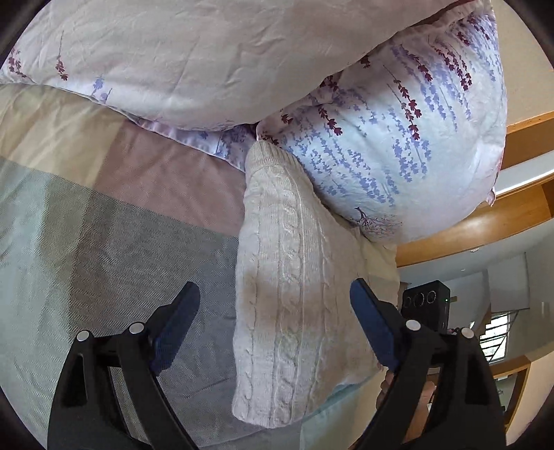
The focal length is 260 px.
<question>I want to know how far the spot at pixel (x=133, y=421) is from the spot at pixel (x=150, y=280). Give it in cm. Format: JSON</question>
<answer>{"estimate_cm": 10.7}</answer>
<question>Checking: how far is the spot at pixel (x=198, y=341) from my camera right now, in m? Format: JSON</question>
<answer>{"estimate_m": 0.177}</answer>
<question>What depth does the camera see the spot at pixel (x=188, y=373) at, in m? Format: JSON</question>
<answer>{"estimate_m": 0.161}</answer>
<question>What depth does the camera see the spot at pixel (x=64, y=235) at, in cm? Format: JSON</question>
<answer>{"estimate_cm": 12.0}</answer>
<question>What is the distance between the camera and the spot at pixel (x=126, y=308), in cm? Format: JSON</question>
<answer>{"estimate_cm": 14.3}</answer>
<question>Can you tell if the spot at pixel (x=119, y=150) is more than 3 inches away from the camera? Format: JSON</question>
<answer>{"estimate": true}</answer>
